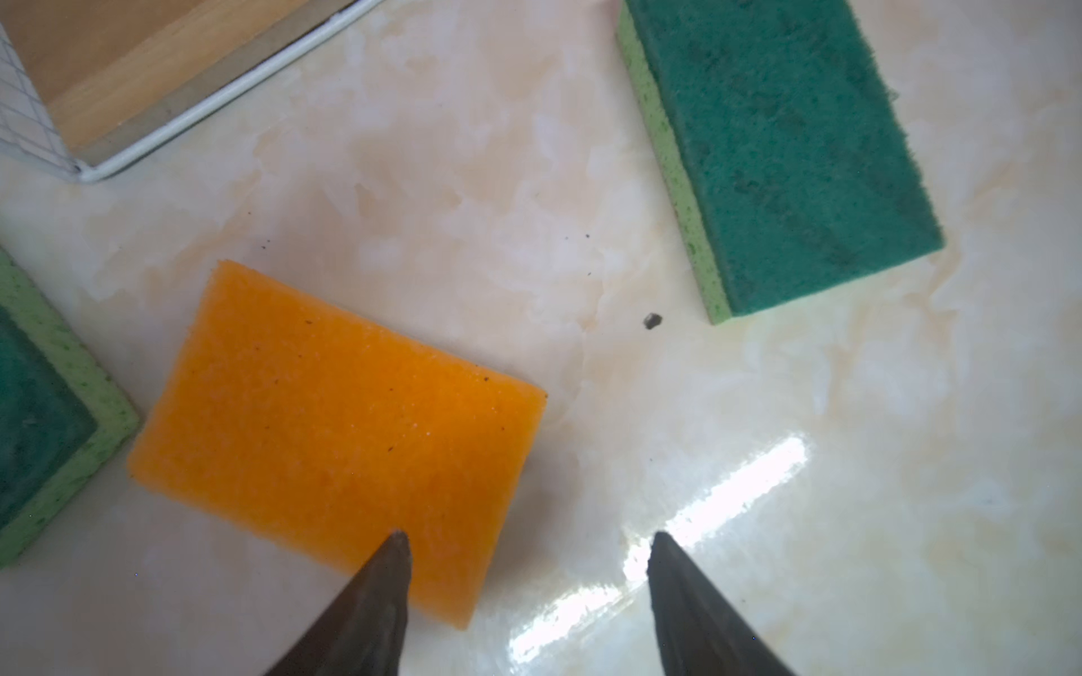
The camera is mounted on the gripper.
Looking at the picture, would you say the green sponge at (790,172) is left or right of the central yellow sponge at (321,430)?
right
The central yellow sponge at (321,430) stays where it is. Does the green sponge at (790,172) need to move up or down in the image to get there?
down
